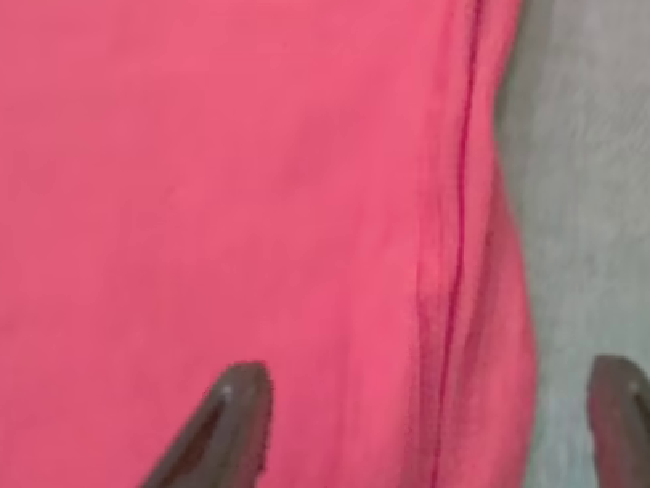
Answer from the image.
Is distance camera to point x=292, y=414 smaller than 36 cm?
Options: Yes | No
Yes
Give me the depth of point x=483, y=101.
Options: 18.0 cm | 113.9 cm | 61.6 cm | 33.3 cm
18.0 cm
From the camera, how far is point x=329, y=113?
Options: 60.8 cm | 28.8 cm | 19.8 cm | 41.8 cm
19.8 cm
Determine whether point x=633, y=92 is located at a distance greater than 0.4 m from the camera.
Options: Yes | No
No
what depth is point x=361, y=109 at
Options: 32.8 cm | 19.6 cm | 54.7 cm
19.6 cm
